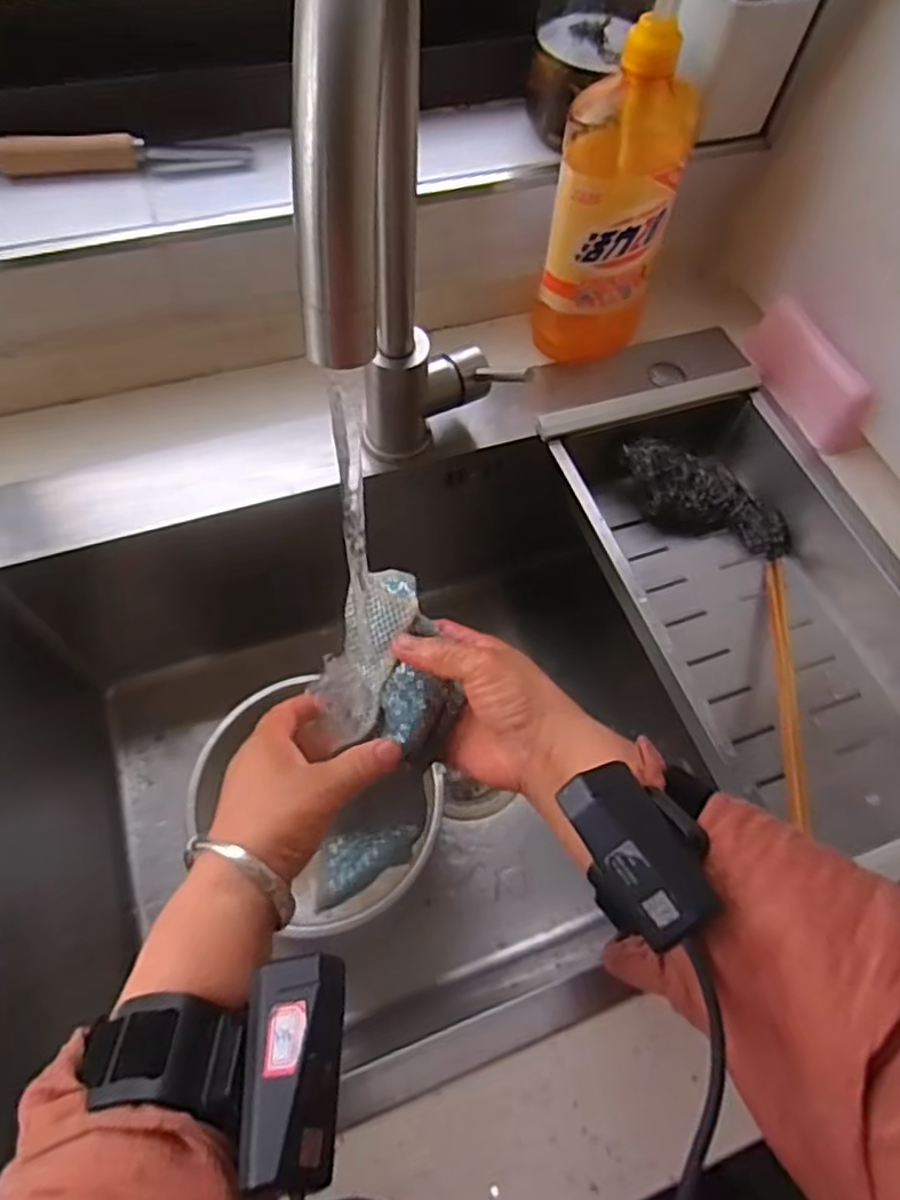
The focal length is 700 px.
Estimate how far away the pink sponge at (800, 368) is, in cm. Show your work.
Edges: (761, 318), (862, 443)
Physical size ~ 13.1 cm
Size in the image = sqrt((862 - 761)**2 + (443 - 318)**2) = 161 px
Distance = focal length * physical size / size in the image = 700 * 13.1 / 161 = 57.0 cm
